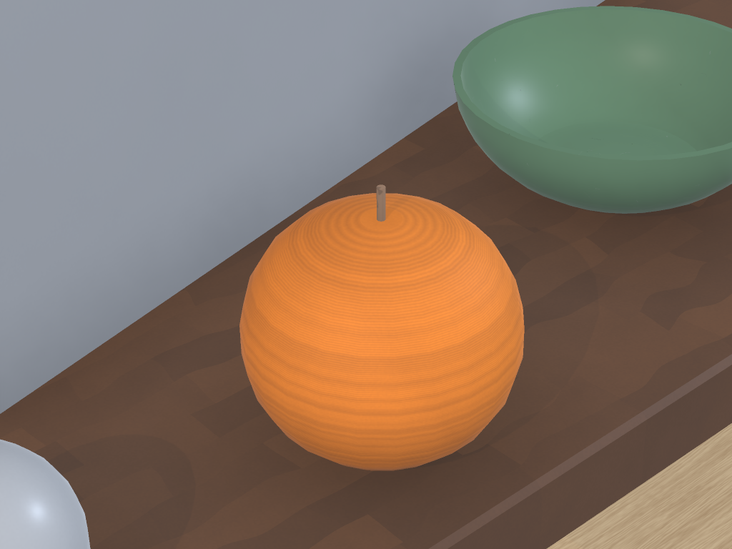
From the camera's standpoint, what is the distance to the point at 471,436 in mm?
471

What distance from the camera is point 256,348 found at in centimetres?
46.4

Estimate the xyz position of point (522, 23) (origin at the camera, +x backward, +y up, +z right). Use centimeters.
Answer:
(-65.1, 9.7, 6.1)

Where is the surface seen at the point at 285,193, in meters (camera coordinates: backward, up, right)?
(-0.602, 0.029, -0.029)

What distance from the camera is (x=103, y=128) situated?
0.511m

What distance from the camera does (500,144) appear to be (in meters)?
0.581

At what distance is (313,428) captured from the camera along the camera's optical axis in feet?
1.506

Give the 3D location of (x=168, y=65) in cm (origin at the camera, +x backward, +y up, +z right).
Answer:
(-52.6, 6.5, -6.2)

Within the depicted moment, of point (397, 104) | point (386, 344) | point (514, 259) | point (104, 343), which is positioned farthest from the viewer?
point (397, 104)

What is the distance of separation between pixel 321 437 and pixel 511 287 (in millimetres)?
67

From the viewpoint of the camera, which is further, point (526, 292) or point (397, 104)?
point (397, 104)

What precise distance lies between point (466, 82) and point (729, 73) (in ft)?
0.337

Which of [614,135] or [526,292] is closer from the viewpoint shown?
[526,292]

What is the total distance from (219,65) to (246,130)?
32 mm

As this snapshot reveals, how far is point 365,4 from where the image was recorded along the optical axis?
1.986ft

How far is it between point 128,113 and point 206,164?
0.048 meters

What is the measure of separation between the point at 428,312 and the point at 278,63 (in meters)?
0.159

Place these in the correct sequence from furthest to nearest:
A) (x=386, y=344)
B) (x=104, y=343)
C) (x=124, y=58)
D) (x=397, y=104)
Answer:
1. (x=397, y=104)
2. (x=104, y=343)
3. (x=124, y=58)
4. (x=386, y=344)

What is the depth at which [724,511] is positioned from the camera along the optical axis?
1758mm

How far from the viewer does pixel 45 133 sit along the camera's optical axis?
49.1 cm

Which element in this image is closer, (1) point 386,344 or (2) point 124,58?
(1) point 386,344

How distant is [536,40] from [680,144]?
0.227 ft

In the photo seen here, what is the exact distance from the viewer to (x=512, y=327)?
0.465m
